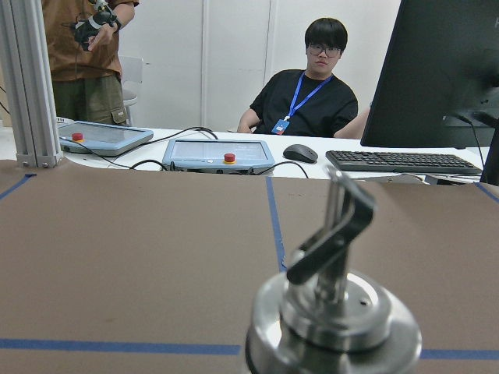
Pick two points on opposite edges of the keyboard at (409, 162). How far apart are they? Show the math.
True span ≈ 44.4 cm
Edge pixels: (329, 160), (473, 165)
Apparent span = sqrt((473 - 329)^2 + (165 - 160)^2) = 144 px
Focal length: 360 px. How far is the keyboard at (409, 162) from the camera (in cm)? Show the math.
Depth = focal length * true span / apparent span = 360 * 44.4 / 144 = 111.0 cm
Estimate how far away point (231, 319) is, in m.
0.33
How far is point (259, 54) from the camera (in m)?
2.42
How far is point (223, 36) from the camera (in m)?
2.36
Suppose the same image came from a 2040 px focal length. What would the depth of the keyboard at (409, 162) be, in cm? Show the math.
Depth = focal length * true span / apparent span = 2040 * 44.4 / 144 = 629.0 cm
